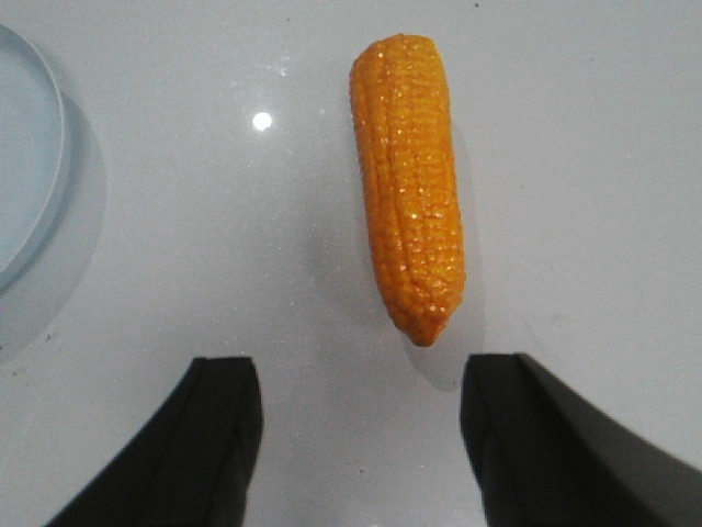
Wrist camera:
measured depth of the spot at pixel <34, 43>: 304 mm
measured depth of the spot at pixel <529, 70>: 270 mm
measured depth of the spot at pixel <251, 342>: 244 mm
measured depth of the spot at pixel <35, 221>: 259 mm
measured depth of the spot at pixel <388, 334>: 240 mm
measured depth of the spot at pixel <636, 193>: 248 mm
